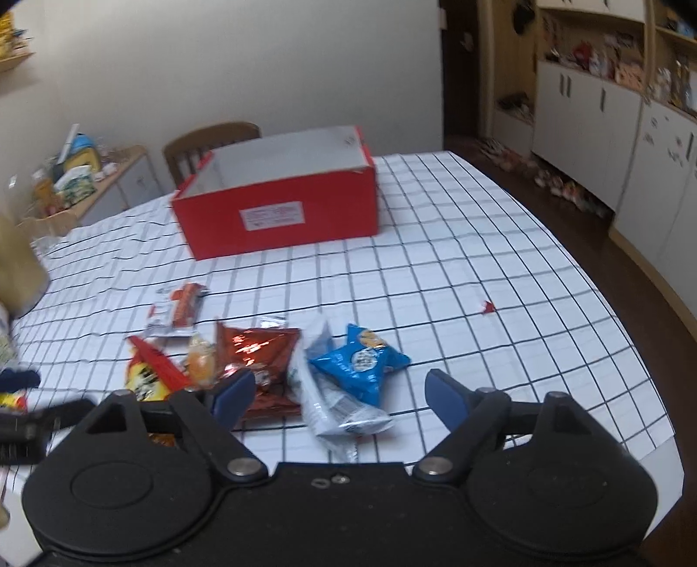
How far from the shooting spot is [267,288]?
0.390m

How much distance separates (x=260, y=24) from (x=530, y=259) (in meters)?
1.188

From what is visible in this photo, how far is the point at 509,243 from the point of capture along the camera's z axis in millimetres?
404

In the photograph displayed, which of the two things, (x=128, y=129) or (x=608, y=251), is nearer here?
(x=128, y=129)

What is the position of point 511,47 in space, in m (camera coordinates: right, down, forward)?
(1.521, -2.234, 1.951)

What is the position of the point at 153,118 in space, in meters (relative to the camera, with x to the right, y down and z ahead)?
(-0.755, -0.718, 1.003)

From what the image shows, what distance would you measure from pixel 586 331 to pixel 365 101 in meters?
1.188

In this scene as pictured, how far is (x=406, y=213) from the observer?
478 mm

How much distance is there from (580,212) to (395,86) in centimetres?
161.5

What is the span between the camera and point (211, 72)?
0.939 metres

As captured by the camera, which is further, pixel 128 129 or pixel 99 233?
pixel 128 129

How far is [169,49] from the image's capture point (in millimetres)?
824

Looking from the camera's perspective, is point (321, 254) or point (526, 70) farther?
point (526, 70)

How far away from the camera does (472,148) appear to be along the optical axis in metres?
2.584

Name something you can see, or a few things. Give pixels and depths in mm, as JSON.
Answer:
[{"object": "white wrapper", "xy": [336, 401], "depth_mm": 232}, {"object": "blue packet", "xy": [362, 362], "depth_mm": 247}, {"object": "brown foil bag", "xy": [262, 353], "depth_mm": 259}]

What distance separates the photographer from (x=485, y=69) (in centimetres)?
220.1

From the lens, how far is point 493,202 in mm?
484

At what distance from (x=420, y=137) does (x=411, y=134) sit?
4.4 centimetres
